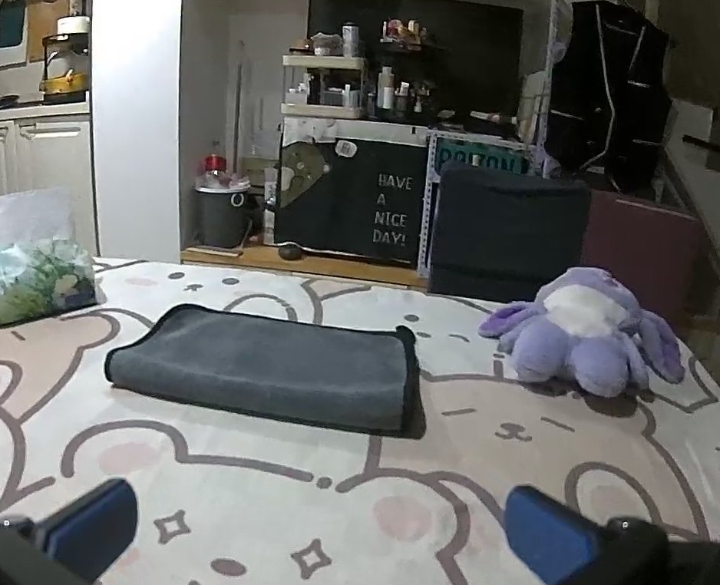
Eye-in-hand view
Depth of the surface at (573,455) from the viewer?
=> The surface at (573,455) sits about 49 cm away.
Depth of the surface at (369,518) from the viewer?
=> The surface at (369,518) sits about 40 cm away.
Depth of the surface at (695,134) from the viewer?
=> The surface at (695,134) sits about 194 cm away.
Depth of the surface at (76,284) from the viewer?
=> The surface at (76,284) sits about 68 cm away.
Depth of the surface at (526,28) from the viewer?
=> The surface at (526,28) sits about 229 cm away.
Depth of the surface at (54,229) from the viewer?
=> The surface at (54,229) sits about 67 cm away.
